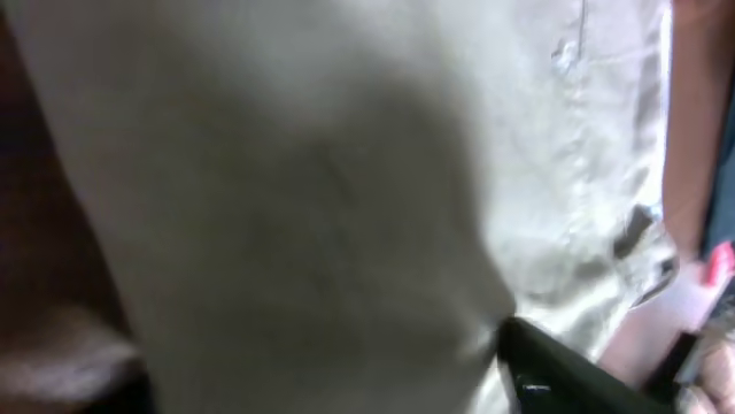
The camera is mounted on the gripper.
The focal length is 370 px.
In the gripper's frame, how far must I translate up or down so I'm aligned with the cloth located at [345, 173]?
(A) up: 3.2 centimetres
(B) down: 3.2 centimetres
A
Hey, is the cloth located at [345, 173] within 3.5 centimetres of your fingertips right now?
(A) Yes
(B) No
B
